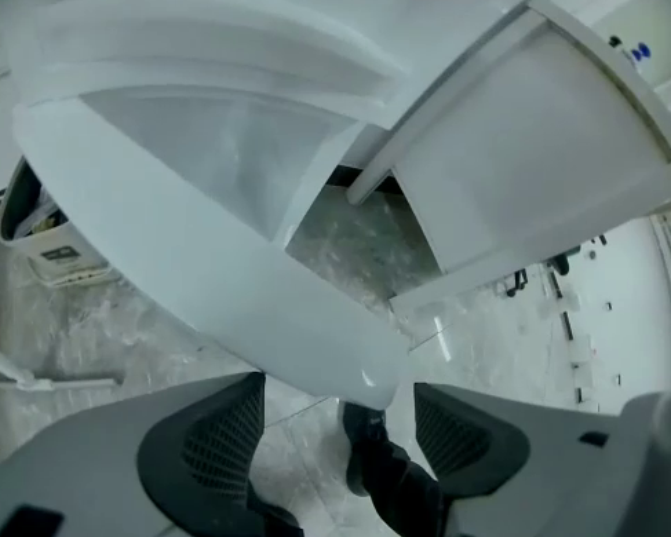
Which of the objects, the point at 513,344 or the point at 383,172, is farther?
the point at 513,344

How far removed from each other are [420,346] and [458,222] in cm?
41.2

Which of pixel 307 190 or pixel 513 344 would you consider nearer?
pixel 307 190

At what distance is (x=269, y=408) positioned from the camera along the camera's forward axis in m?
0.365

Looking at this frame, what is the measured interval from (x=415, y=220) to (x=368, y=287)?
18.79 inches

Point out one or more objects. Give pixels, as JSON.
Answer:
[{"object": "cabinet door", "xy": [550, 145]}, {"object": "slanted white panel", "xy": [221, 270]}]

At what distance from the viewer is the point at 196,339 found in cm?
36.1

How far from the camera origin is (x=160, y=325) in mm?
339

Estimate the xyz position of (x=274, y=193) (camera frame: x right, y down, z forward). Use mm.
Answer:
(-100, -124, 330)

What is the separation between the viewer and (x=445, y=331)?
0.719 meters

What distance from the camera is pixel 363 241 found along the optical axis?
0.687 metres

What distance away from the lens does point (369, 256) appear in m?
0.674

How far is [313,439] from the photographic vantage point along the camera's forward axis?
371 millimetres

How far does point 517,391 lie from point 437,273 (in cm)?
96.3

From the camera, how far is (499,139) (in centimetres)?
33.3

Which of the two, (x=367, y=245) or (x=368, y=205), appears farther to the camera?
(x=368, y=205)

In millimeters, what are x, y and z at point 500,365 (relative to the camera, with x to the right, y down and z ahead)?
(884, 508, 848)

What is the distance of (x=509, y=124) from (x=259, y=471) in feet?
2.908
